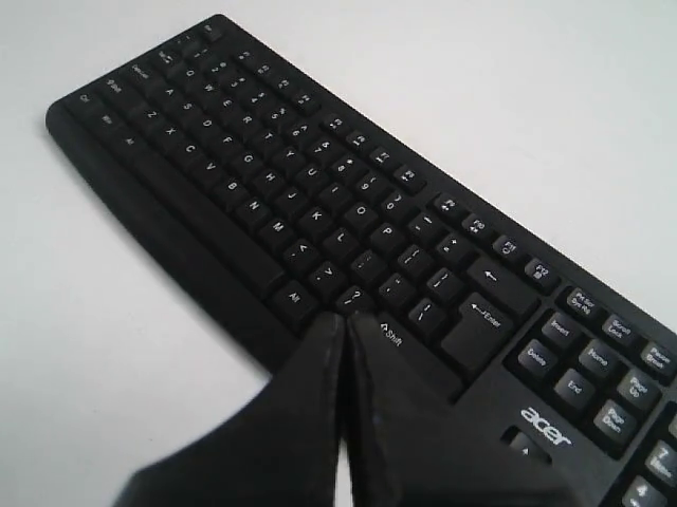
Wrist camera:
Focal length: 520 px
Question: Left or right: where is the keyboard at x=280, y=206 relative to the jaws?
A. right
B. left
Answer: B

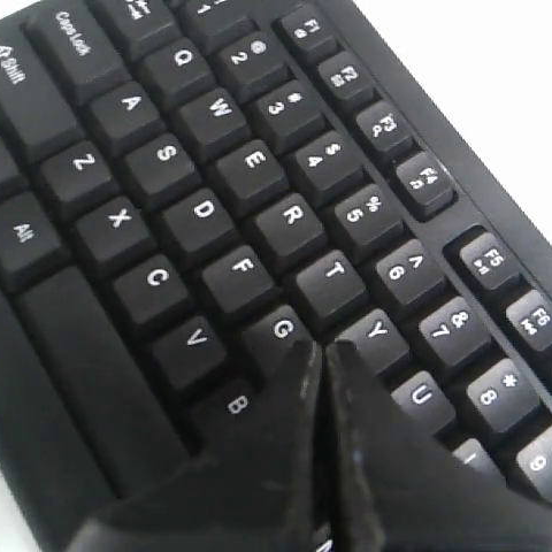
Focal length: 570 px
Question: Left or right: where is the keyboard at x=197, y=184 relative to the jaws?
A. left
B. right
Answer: A

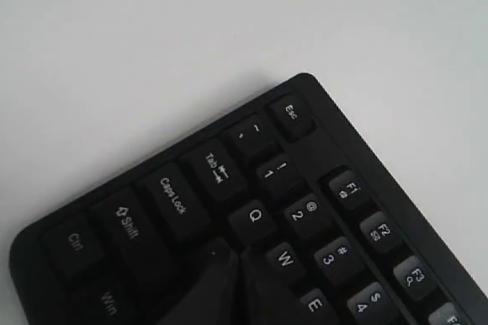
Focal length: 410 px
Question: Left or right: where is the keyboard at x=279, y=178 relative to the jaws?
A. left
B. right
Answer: B

